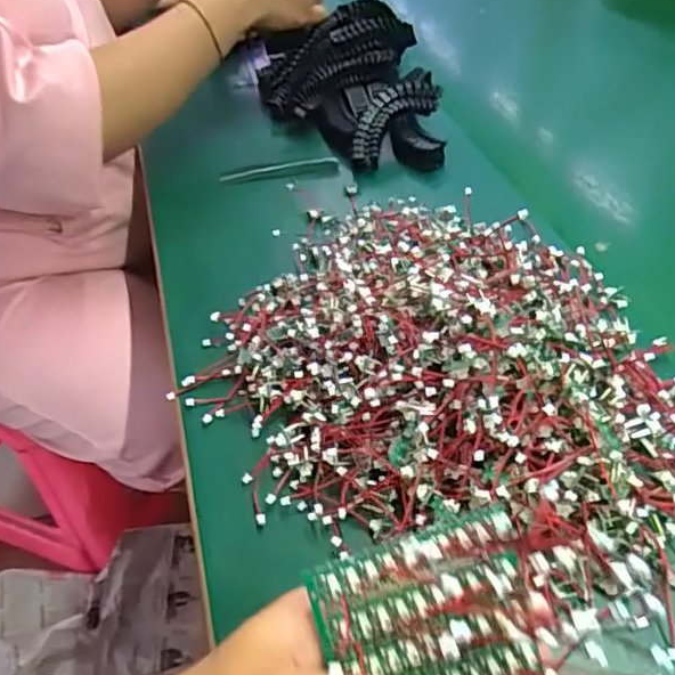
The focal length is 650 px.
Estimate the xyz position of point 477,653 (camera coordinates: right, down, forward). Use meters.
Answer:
(0.054, 0.124, 0.256)

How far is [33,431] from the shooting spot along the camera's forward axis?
2.275 ft

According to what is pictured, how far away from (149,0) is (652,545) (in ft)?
2.951

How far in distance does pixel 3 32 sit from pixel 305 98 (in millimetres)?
266

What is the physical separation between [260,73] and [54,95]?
292mm

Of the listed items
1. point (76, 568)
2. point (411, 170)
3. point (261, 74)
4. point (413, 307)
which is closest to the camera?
point (413, 307)

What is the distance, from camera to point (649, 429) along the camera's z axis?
335mm

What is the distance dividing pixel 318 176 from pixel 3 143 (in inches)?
10.45

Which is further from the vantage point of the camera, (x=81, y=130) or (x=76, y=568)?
(x=76, y=568)

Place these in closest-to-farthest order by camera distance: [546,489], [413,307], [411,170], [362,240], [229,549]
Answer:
1. [546,489]
2. [413,307]
3. [229,549]
4. [362,240]
5. [411,170]

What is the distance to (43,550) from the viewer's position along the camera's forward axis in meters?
0.992

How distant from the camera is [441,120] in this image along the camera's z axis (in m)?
0.619

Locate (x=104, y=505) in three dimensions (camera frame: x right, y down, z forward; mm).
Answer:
(-327, 236, 895)

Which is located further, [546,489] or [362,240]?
[362,240]

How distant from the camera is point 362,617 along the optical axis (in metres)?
0.243

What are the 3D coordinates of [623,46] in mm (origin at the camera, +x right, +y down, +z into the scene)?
(460, -470, 1094)

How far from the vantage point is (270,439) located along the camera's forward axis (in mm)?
373

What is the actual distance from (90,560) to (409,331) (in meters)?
0.806

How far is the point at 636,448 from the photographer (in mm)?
334

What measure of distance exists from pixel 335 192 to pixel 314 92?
13.3 cm

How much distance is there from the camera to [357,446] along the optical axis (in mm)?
350

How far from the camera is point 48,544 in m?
0.975
